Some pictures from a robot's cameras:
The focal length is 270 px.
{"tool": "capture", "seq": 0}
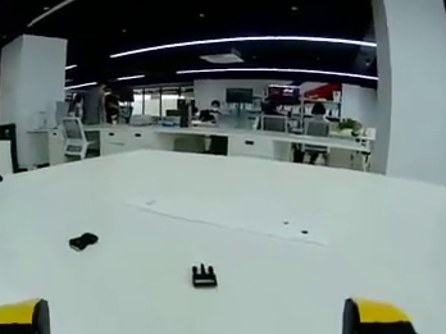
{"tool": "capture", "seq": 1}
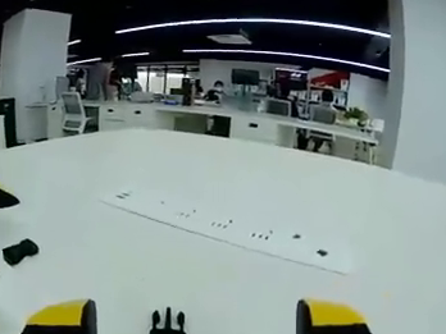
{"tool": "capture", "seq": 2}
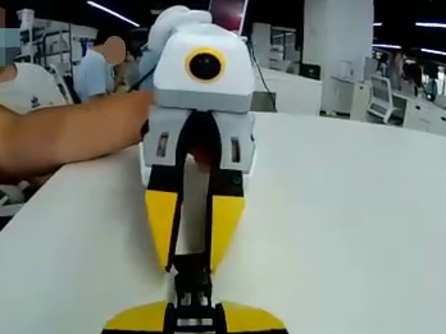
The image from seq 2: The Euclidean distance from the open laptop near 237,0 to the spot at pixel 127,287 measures 31 inches.
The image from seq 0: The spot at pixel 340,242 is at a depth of 11 inches.
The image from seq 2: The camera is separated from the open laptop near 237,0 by 27 inches.
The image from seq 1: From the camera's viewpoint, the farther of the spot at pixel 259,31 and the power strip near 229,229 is the spot at pixel 259,31.
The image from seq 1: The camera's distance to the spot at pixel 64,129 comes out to 121 inches.
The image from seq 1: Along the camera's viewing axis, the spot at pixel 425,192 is 18 inches out.
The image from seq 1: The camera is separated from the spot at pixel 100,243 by 8 inches.
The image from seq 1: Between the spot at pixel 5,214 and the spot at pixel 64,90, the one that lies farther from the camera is the spot at pixel 64,90.
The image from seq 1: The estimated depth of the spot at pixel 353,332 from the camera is 3 inches.
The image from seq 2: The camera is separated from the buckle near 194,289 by 5 inches.
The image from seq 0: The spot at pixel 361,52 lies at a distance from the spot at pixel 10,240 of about 208 inches.
